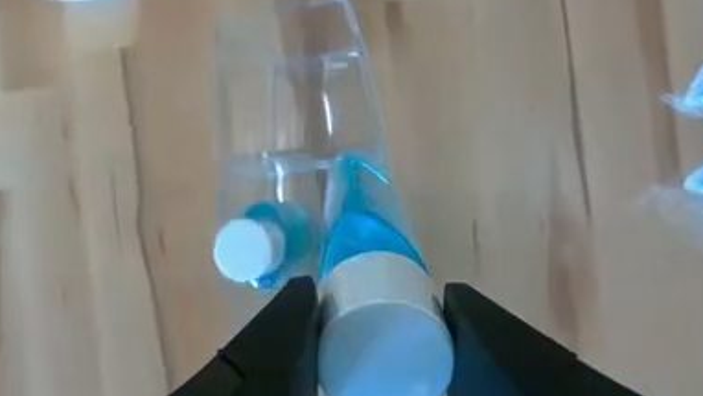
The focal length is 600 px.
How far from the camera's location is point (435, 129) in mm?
300

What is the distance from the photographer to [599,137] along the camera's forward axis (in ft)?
0.951

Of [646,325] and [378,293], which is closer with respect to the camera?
[378,293]

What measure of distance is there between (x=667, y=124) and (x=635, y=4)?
0.058 meters

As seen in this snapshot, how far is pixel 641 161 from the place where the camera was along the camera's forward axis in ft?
0.942

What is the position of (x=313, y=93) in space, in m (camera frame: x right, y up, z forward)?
(-0.020, 0.054, 0.308)

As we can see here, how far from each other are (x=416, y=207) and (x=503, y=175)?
0.147ft

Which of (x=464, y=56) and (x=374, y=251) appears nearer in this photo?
(x=374, y=251)

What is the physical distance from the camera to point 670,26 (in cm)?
28.5

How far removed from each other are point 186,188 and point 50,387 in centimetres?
13.7

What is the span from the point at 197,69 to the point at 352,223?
0.714ft

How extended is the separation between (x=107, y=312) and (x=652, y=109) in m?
0.296

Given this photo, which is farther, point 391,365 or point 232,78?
point 232,78

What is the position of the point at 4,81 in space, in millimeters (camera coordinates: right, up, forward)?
(-196, 66, 327)

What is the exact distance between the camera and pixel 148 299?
0.317 meters

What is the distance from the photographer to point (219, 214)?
0.312m

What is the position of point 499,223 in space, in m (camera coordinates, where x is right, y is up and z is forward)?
(0.072, -0.013, 0.295)

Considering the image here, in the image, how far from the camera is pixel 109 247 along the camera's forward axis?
320mm

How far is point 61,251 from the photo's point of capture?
32.3cm

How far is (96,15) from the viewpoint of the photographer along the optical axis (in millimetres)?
322

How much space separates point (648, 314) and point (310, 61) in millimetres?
205
